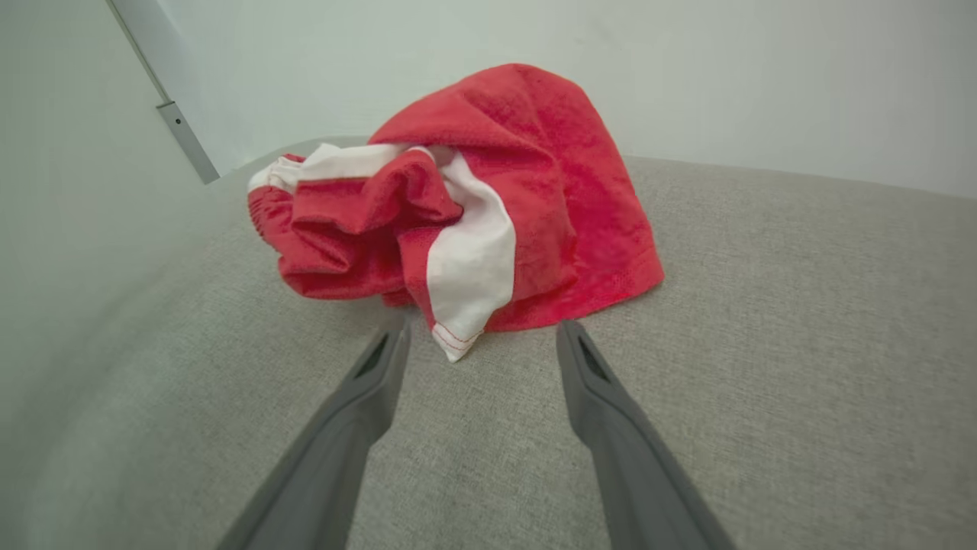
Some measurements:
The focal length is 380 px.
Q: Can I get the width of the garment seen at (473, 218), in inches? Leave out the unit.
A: 5
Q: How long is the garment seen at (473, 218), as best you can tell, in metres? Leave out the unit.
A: 0.18
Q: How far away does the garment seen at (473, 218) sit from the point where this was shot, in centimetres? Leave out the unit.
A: 16
